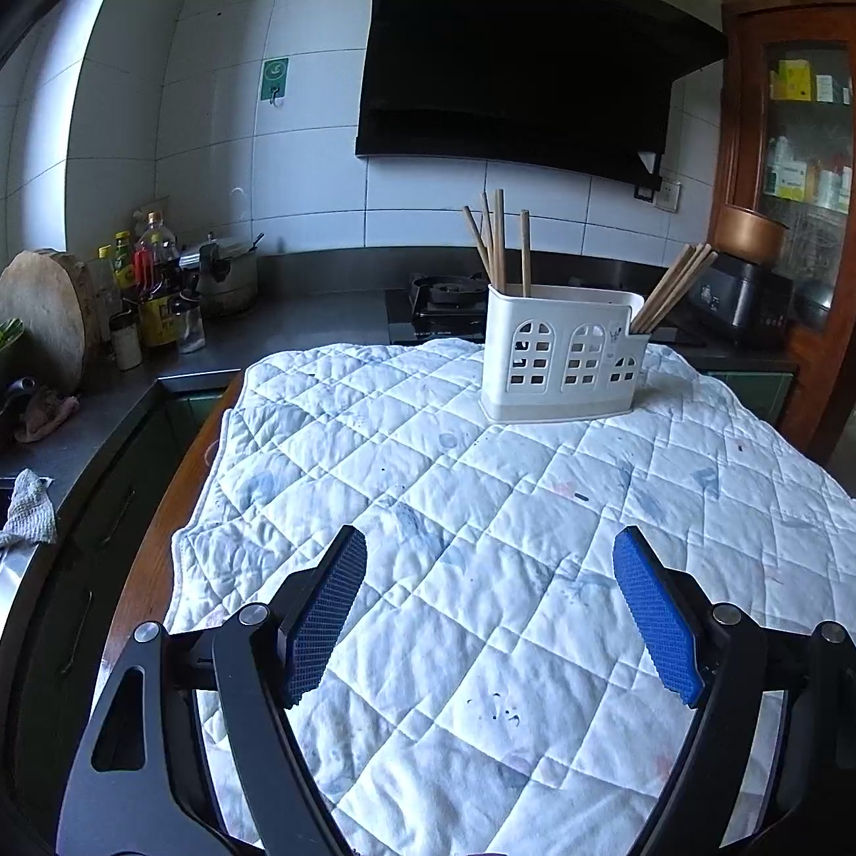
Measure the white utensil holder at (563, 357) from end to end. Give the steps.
True size ≈ 15.9 cm
Edge pixels: (560, 421), (570, 287)
Size in the image = sqrt((570 - 560)^2 + (421 - 287)^2) = 134 px
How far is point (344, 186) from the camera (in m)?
0.911
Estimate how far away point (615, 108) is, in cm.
86.5
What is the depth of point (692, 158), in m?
1.067
